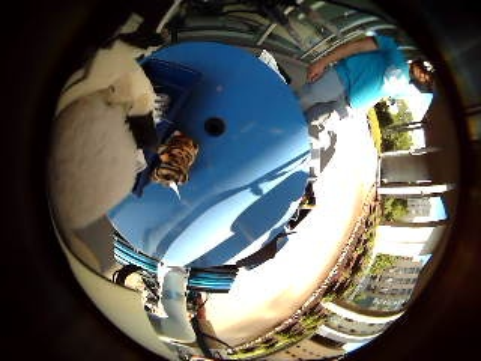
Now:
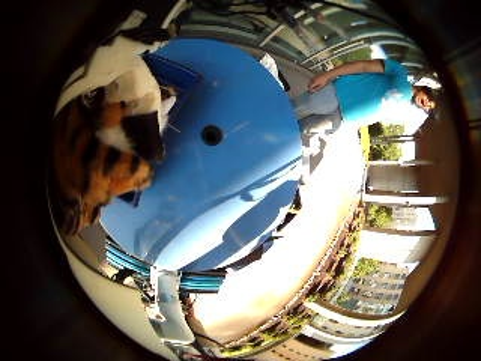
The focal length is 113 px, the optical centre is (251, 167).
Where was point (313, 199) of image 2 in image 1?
[326, 194]
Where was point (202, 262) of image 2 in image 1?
[211, 257]
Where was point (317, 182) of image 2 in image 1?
[330, 177]
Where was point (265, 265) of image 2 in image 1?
[278, 263]
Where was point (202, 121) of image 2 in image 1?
[204, 117]
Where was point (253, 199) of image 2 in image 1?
[263, 193]
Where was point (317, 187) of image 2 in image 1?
[330, 181]
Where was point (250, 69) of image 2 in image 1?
[250, 67]
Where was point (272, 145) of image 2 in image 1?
[278, 136]
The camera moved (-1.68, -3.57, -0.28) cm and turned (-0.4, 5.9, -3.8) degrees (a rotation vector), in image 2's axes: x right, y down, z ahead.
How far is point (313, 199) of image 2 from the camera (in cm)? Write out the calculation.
Match in image 1: (326, 194)
Lens distortion: too large to triangulate
Depth by eye ≈ 220.2 cm
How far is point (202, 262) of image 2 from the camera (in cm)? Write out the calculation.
Match in image 1: (211, 257)
Lens distortion: too large to triangulate
Depth by eye ≈ 33.2 cm
